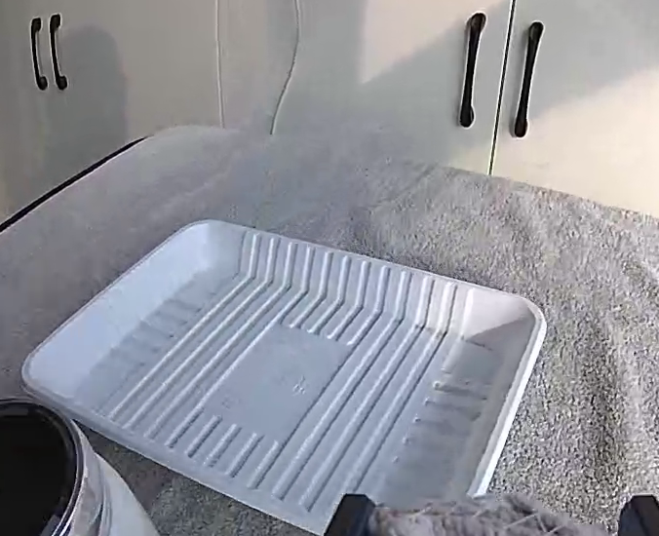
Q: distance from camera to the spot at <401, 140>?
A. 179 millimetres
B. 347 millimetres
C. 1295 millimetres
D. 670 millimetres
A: D
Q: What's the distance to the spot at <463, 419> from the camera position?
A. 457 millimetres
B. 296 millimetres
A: B
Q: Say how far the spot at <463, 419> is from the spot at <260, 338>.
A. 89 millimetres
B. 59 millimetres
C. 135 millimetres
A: C
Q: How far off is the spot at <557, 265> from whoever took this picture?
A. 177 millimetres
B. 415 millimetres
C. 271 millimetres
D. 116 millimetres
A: B
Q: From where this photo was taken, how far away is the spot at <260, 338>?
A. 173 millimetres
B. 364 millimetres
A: B
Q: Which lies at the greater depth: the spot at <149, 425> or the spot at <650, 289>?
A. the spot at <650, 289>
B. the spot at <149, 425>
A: A
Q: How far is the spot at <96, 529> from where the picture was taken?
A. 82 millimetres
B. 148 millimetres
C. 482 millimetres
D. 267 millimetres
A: B
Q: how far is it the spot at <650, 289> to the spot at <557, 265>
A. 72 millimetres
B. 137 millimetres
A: A
